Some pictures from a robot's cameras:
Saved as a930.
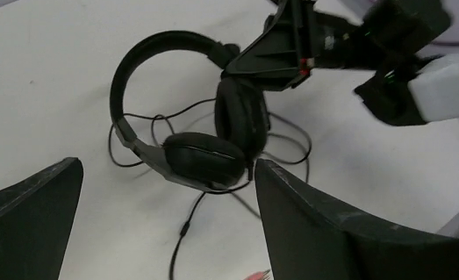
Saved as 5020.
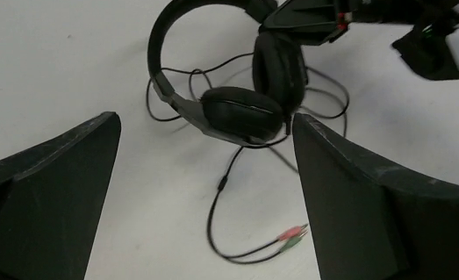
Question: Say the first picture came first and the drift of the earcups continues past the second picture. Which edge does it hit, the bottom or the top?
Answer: the top

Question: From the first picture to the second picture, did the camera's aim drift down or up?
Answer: down

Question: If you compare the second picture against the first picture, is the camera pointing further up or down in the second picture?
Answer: down

